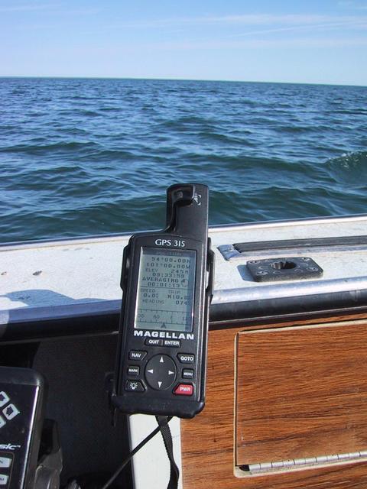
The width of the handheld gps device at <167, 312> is 57 mm.
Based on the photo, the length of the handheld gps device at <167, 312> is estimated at 156 mm.
